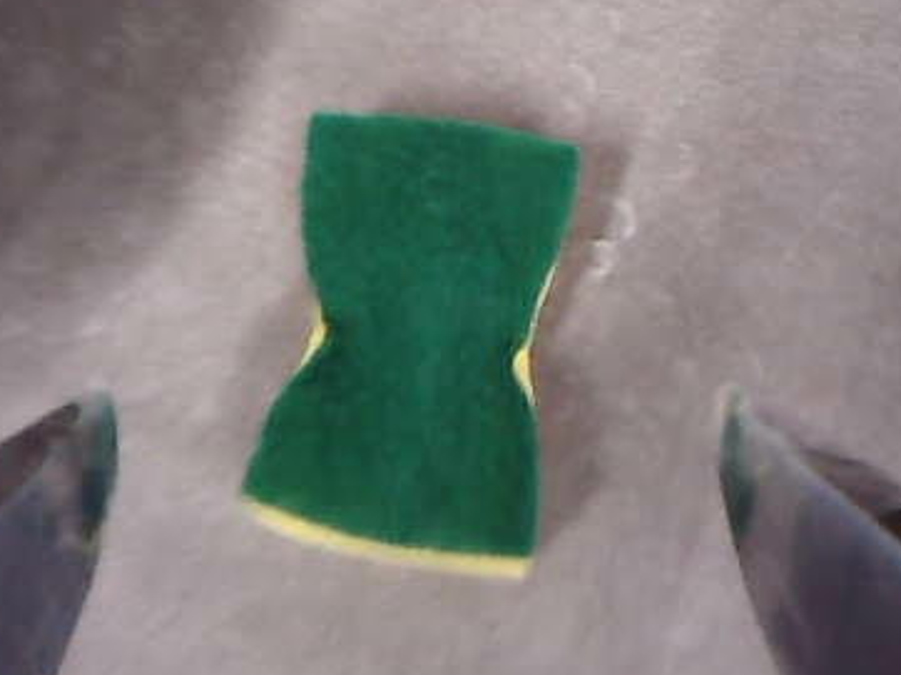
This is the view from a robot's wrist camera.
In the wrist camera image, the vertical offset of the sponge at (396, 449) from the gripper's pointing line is 70 millimeters down.
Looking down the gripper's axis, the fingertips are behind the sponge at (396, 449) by 99 millimeters.
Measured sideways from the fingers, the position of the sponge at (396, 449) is 5 millimeters to the left.
